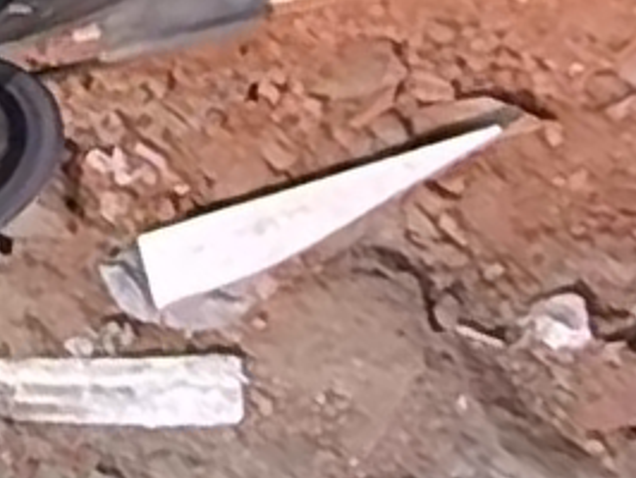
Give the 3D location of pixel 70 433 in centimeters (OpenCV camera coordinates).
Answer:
(-7.4, 5.9, 44.1)

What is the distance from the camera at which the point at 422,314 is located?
44.1cm

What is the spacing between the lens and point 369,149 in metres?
0.46

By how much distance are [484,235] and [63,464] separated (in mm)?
147

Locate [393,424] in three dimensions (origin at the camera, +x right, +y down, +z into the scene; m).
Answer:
(0.022, 0.053, 0.430)

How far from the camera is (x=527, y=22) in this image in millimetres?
481

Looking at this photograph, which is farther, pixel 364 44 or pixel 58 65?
pixel 364 44

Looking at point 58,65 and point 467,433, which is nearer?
point 58,65

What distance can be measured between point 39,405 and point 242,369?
6.3 cm

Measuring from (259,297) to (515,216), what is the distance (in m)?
0.09

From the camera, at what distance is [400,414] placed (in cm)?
43.0

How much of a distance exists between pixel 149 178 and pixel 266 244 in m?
0.04

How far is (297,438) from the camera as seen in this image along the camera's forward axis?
0.43 meters

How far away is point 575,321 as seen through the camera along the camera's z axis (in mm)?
443

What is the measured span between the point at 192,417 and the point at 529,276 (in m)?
0.11

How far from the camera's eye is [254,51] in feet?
1.51

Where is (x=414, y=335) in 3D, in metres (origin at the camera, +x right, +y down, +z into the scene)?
(0.028, 0.028, 0.437)

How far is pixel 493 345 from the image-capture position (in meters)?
0.44

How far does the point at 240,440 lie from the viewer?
1.430 feet

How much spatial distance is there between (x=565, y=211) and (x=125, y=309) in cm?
14.0
